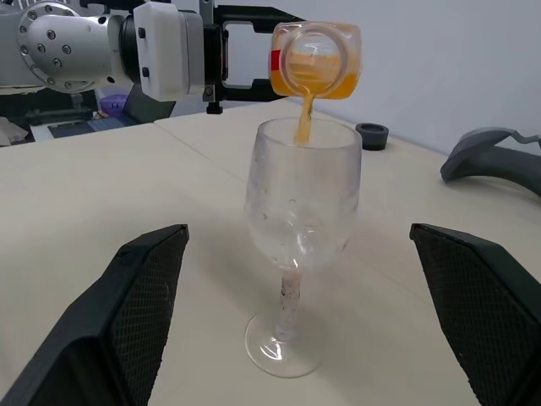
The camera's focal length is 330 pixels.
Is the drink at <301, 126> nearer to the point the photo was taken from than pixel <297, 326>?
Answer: Yes
